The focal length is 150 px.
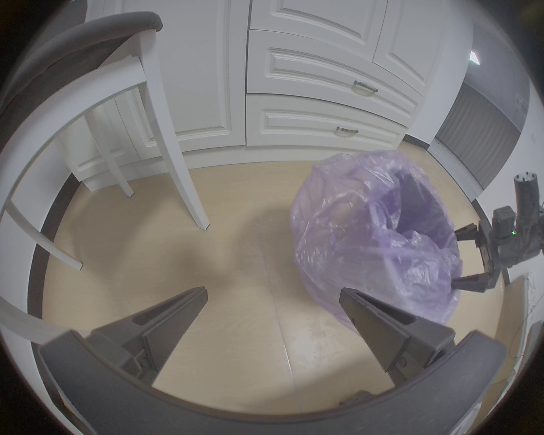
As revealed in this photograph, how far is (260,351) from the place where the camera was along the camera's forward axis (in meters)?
0.236

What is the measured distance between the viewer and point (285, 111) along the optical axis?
16.29 inches

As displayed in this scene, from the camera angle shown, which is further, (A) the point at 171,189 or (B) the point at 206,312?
(A) the point at 171,189

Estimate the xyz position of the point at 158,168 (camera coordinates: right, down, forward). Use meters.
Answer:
(-0.446, -0.196, 0.474)

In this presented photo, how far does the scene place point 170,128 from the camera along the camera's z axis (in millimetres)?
169

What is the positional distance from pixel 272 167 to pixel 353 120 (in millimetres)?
380

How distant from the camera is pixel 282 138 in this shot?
499 millimetres

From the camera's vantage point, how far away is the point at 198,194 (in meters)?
0.456

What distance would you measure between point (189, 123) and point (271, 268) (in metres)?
0.492

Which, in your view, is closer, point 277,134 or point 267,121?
point 267,121

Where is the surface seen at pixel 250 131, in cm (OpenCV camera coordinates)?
(-7.3, -29.6, 45.2)

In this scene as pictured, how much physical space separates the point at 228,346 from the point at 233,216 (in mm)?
330

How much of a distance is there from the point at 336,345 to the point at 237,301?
248 mm

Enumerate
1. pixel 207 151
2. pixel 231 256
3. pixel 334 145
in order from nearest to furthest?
pixel 231 256 < pixel 207 151 < pixel 334 145

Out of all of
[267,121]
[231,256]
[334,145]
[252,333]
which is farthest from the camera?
[334,145]

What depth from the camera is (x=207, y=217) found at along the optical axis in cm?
41.0

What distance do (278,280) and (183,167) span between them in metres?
0.311

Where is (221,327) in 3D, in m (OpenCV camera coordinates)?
(-0.106, 0.231, 0.257)

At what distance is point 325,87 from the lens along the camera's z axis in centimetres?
35.2

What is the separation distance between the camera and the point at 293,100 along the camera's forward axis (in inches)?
15.16

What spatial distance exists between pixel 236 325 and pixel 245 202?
33.8cm

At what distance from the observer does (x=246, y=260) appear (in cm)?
35.0

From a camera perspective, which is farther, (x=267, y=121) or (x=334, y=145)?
(x=334, y=145)
